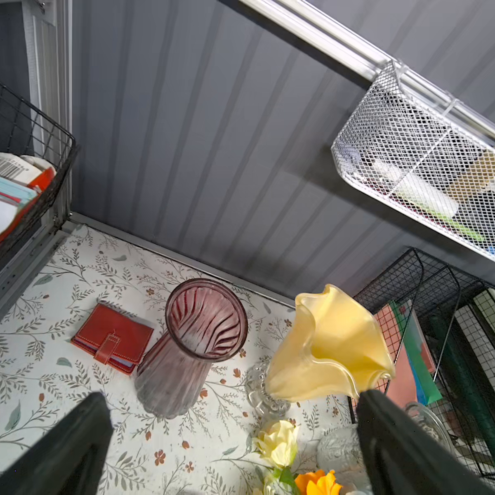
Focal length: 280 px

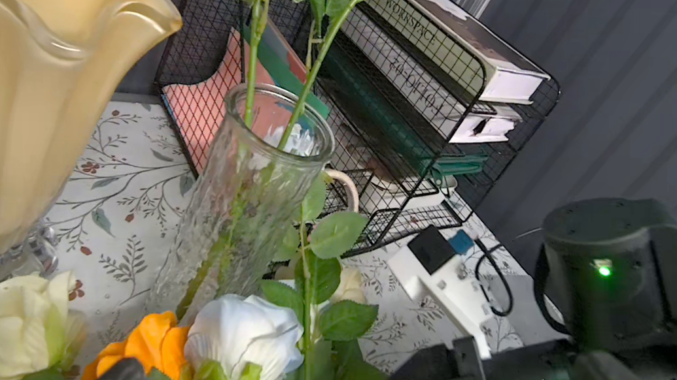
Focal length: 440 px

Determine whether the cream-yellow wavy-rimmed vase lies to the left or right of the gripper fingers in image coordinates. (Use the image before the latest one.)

Right

